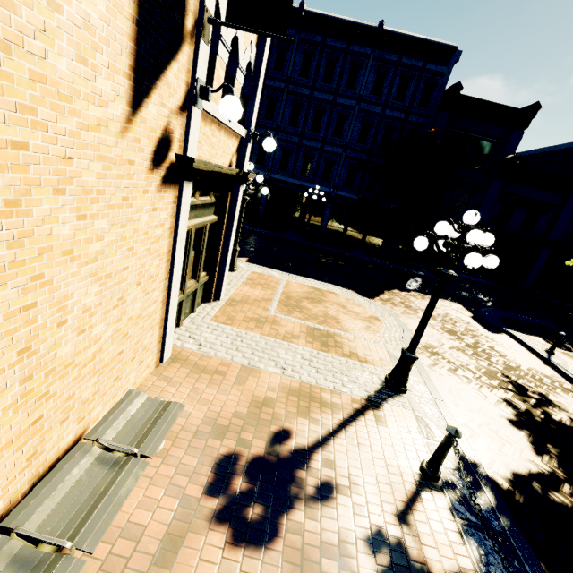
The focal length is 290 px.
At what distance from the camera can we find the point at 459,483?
13.6ft

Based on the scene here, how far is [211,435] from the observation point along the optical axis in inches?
155

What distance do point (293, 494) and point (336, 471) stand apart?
730 mm

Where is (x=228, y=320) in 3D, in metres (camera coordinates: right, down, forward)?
(-1.41, 0.82, 7.01)

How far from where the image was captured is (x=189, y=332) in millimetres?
6059

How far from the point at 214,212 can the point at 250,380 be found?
383cm

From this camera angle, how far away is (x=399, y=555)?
3123 millimetres

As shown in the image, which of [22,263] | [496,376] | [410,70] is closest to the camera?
[22,263]

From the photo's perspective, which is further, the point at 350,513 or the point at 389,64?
the point at 389,64

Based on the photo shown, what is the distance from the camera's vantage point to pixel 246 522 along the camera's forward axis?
3.05 meters

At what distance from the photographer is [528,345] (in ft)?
35.0

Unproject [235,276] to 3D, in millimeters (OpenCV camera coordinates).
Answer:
(-1783, -357, 9922)

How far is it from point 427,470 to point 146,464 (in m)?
3.75

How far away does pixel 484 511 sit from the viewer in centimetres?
383

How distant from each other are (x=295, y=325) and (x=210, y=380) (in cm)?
313

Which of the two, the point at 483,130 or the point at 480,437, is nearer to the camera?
the point at 480,437

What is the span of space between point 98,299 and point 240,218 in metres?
7.22

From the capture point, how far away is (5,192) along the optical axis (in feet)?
5.99

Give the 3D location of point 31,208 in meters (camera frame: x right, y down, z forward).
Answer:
(-1.80, -0.55, 2.02)

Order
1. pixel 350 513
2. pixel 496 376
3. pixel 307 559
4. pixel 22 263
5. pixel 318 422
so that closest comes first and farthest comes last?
pixel 22 263, pixel 307 559, pixel 350 513, pixel 318 422, pixel 496 376

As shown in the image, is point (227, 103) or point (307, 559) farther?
point (227, 103)

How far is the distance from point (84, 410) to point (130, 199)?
2427 mm

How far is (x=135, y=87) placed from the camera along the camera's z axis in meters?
2.70
